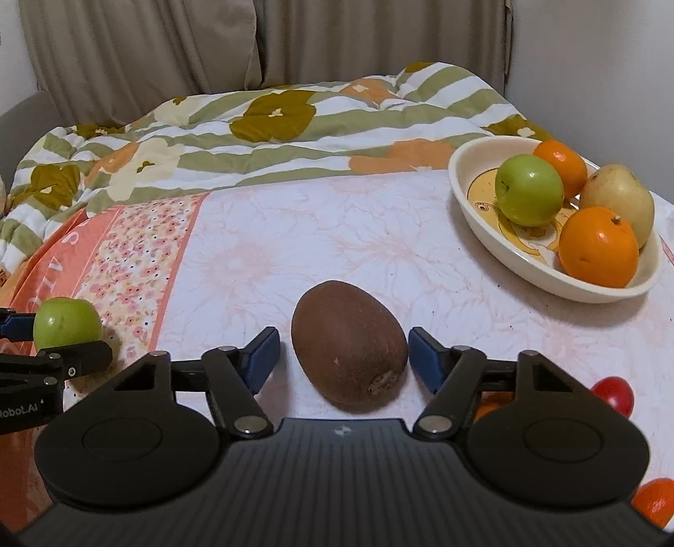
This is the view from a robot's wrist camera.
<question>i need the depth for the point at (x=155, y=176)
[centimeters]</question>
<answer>The point at (x=155, y=176) sits about 65.1cm away.</answer>
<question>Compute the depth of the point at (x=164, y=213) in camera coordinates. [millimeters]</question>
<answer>Looks like 261mm.</answer>
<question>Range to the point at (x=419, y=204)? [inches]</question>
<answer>Depth: 9.6in.</answer>
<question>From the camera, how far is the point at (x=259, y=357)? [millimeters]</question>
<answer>Maybe 113mm.</answer>
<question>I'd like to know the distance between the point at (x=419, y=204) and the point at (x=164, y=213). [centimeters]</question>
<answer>Straight line: 22.9cm.</answer>
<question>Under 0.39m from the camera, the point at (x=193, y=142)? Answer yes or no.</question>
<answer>no</answer>
